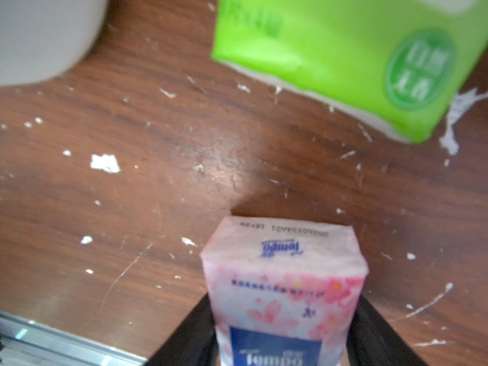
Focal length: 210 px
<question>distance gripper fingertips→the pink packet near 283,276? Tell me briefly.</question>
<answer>The distance from the fingertips to the pink packet near 283,276 is 3.9 centimeters.</answer>
